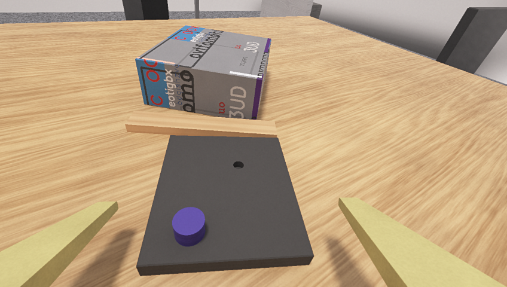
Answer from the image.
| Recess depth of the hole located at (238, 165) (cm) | 0.5 |
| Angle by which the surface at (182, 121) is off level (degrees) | 0 |
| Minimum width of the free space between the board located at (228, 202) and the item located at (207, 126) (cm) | 0.6 |
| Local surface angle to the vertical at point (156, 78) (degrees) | 0 |
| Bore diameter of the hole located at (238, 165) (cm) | 0.6 |
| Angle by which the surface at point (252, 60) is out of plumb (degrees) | 90 |
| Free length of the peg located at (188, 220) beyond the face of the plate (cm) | 0.9 |
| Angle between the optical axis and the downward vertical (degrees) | 51 |
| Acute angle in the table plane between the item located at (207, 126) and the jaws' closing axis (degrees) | 1 |
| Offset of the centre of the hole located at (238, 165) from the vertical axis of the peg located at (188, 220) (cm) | 4.9 |
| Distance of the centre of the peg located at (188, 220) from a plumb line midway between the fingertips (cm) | 1.6 |
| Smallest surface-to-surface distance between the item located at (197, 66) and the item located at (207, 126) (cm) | 0.5 |
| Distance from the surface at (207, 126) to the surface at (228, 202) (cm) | 7.1 |
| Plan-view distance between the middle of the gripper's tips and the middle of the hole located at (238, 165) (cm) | 4.2 |
